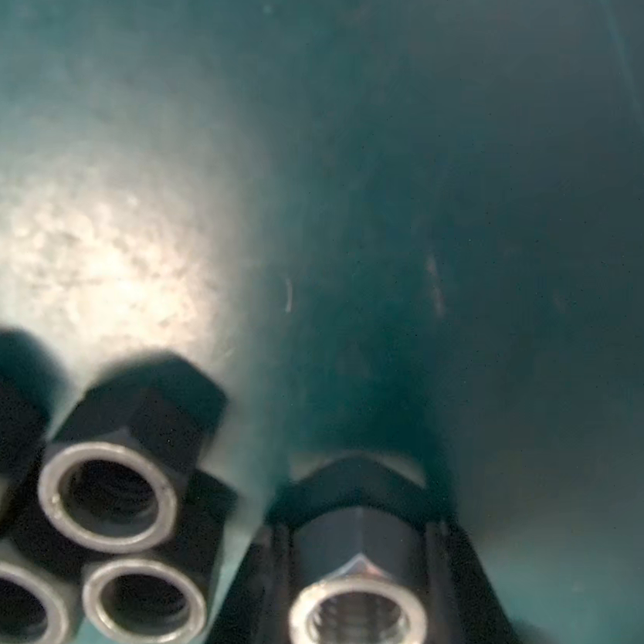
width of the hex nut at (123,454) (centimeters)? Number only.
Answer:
2.1
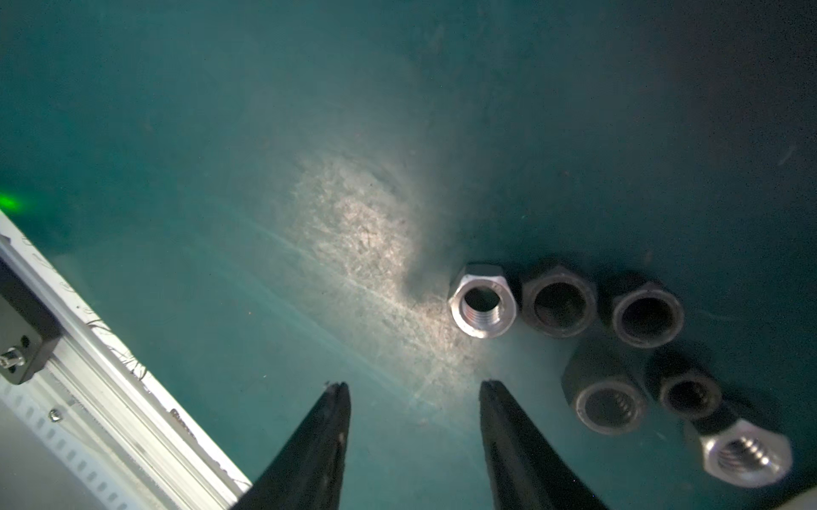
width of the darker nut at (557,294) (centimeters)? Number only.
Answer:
2.7
